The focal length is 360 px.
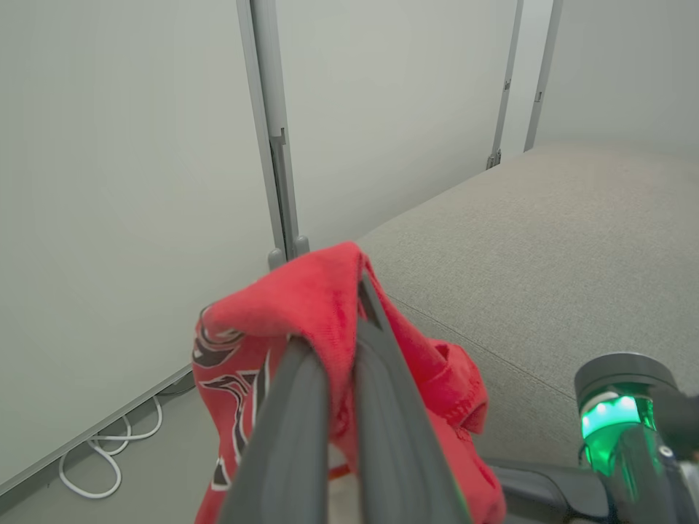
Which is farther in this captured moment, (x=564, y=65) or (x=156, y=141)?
(x=564, y=65)

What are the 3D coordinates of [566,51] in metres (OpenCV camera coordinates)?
(0.721, -0.701, 1.128)

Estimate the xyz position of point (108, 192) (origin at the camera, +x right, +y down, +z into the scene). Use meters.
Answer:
(-0.366, -0.106, 0.528)

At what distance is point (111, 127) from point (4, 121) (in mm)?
121

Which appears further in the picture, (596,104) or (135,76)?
(596,104)

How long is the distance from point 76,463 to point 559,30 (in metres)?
1.727

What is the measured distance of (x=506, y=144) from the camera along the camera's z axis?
1488 millimetres

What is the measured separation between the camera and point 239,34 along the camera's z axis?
58.4 cm

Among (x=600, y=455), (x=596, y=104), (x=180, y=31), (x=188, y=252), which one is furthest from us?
(x=596, y=104)

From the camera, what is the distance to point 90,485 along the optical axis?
62.6cm

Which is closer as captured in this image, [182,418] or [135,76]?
[135,76]

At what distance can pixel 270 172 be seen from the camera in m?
0.735

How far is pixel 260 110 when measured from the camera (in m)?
0.666

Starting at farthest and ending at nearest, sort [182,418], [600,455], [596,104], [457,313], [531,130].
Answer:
[531,130], [596,104], [182,418], [457,313], [600,455]

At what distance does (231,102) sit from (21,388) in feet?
1.874

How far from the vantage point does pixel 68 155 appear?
0.474 metres

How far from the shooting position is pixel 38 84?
42.3cm

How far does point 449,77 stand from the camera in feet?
3.500

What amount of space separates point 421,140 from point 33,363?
41.23 inches

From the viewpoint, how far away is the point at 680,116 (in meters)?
0.978

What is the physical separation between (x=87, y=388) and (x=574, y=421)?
73.3 centimetres

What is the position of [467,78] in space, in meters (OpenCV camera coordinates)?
(0.389, -0.604, 1.135)

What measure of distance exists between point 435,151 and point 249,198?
2.311 ft
